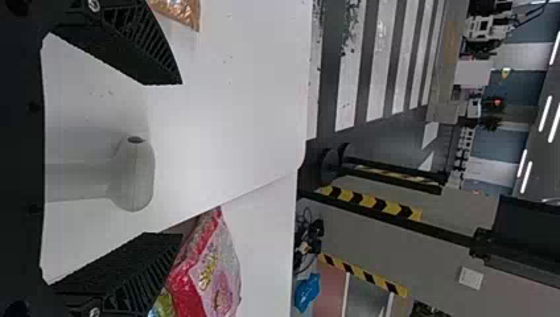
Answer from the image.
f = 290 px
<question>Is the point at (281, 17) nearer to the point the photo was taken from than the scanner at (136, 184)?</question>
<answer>no</answer>
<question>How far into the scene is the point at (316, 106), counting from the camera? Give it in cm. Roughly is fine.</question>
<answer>I'd estimate 214 cm.</answer>
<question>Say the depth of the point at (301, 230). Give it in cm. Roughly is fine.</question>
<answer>Approximately 228 cm.</answer>
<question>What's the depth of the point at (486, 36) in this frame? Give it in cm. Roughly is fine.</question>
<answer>Roughly 726 cm from the viewpoint.</answer>
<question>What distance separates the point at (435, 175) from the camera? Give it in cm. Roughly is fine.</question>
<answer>That's 234 cm.</answer>
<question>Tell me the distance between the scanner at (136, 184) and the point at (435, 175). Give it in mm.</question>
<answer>About 2487 mm apart.</answer>
